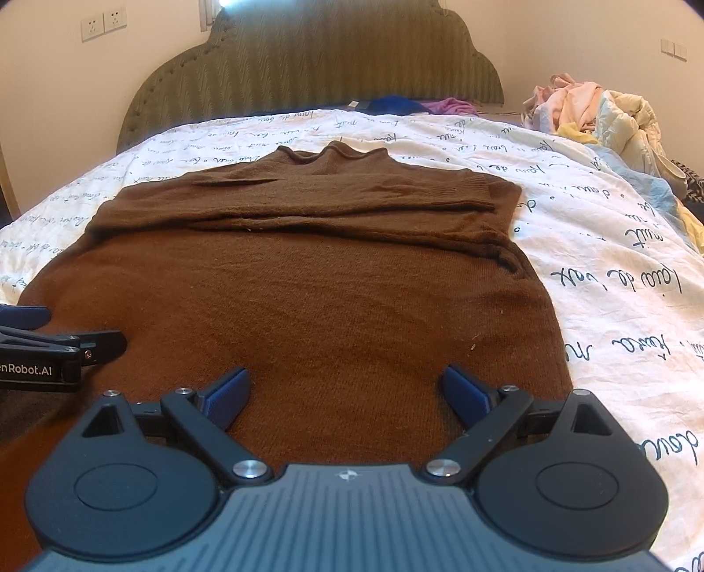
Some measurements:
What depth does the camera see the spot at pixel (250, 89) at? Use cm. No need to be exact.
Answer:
It's roughly 99 cm from the lens.
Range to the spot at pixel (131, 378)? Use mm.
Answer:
Roughly 137 mm from the viewpoint.
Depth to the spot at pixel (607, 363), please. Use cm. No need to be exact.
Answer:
Close to 13 cm.
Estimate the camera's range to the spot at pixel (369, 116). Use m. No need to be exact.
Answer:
It's 0.55 m away.
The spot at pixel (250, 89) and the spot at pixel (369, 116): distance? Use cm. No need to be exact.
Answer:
It's about 72 cm.
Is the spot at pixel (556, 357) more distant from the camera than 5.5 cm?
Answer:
yes
